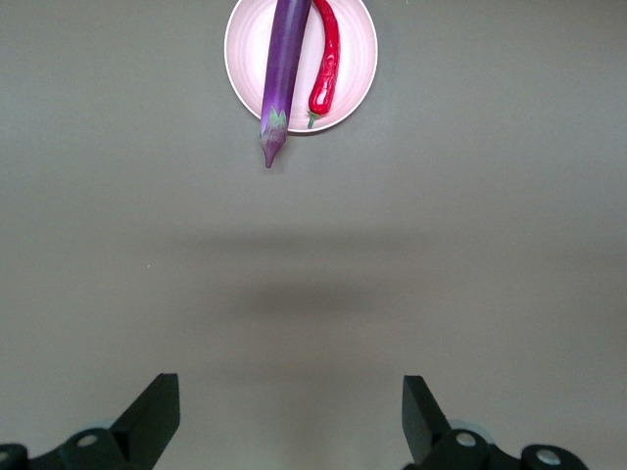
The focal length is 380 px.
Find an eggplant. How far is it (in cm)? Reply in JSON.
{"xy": [281, 85], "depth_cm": 46.4}
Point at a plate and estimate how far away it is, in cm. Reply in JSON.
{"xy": [247, 38], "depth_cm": 49.6}
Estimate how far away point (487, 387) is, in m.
0.606
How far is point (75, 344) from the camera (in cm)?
58.2
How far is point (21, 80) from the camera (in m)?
0.504
